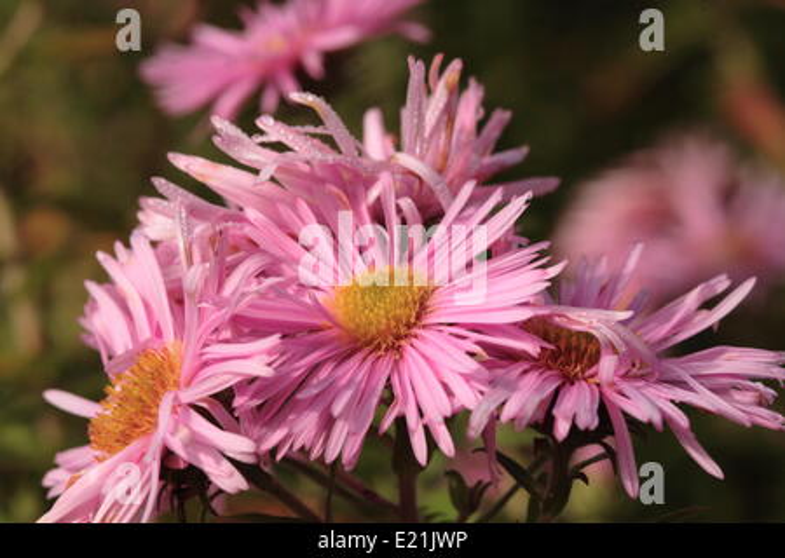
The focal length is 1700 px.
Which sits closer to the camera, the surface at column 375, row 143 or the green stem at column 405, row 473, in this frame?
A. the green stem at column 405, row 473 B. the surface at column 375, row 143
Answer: A.
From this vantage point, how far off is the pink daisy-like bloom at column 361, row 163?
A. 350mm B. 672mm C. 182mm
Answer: C.
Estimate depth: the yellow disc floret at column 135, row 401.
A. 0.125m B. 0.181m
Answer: B.
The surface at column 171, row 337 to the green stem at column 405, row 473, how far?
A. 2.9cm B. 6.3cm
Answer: A.
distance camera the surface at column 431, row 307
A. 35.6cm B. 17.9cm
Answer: B.
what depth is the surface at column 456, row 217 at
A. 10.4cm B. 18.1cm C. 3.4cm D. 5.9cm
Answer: B.
